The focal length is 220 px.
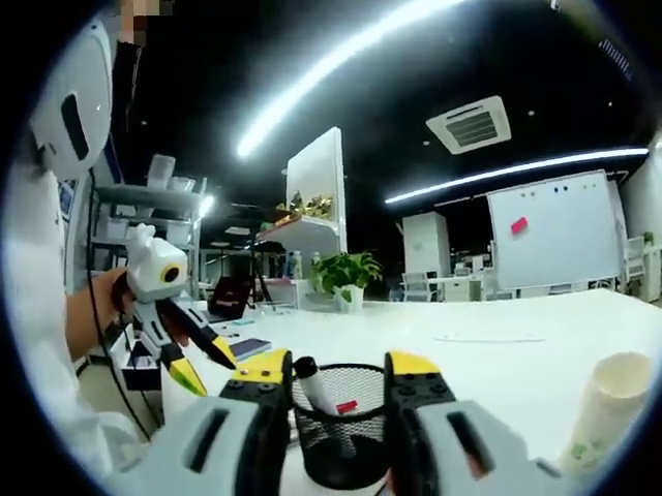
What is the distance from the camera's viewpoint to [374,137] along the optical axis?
2.702 m

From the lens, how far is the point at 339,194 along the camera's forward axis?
153.1 cm

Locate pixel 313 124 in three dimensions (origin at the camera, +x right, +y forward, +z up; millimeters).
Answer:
(-341, 2431, 1575)

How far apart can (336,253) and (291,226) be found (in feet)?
1.165

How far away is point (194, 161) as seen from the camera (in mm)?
2849

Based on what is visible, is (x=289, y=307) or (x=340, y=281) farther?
(x=289, y=307)

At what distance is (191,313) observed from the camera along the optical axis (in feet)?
0.761

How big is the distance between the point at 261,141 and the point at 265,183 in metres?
1.312

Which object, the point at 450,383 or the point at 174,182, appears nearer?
the point at 450,383

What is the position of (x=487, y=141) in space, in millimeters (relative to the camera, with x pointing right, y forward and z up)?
(1941, 2140, 1425)

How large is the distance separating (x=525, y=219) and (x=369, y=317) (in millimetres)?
1049

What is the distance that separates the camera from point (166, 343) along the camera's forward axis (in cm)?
17.0

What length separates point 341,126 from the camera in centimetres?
248.3

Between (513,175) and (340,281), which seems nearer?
(340,281)

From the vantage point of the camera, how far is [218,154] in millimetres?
2811

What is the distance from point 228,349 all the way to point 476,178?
171.79 inches

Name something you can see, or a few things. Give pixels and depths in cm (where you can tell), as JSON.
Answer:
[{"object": "black mesh pen holder", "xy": [340, 434]}, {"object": "white marker", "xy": [313, 385], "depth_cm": 10.9}, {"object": "potted plant", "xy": [348, 277], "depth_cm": 103.7}]

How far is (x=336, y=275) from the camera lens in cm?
108.0
